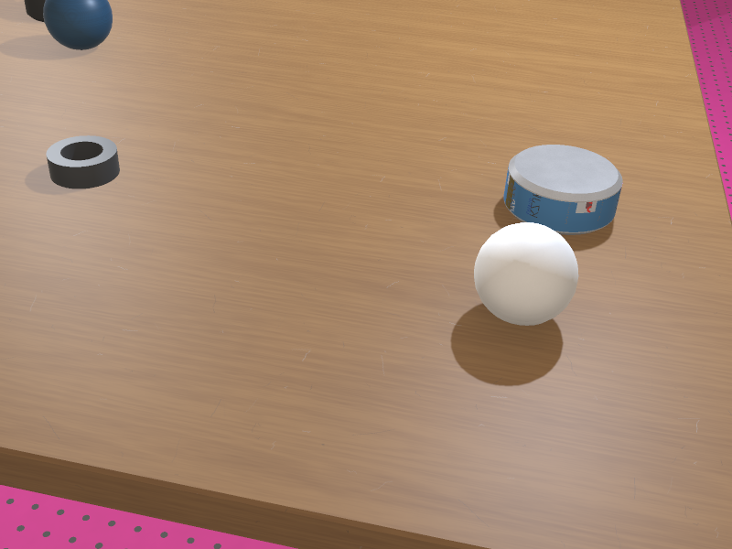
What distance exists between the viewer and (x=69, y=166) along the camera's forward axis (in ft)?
2.163

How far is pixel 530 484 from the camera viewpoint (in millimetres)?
447

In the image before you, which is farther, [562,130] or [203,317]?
[562,130]

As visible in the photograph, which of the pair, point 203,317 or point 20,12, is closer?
point 203,317

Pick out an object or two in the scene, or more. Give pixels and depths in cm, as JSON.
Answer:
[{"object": "can", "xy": [563, 188], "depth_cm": 62.9}]

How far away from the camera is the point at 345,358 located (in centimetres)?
52.1

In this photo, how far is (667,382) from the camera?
1.692 ft

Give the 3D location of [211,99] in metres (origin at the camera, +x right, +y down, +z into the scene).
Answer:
(-0.143, -0.163, 0.814)

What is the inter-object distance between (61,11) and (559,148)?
1.650ft

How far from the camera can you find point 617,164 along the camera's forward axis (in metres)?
0.741

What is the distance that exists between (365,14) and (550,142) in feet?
1.173

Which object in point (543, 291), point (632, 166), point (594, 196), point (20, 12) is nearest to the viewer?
point (543, 291)

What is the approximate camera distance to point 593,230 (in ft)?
2.107

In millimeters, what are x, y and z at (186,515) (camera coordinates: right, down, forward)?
(-92, 123, 447)

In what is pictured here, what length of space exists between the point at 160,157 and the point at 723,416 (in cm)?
46.5

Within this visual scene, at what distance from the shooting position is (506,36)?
3.233ft

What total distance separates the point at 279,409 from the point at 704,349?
0.265 metres

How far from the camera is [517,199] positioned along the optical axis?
25.51 inches
